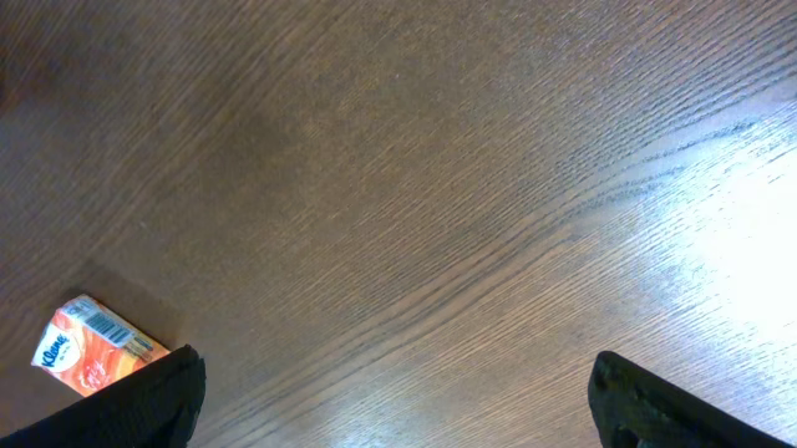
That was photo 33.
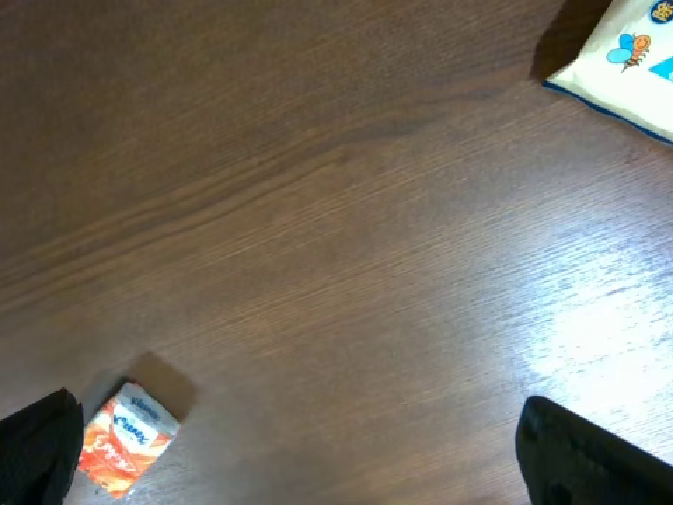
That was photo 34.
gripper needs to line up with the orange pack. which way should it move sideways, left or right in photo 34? Left.
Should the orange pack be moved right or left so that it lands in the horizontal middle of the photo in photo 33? Right.
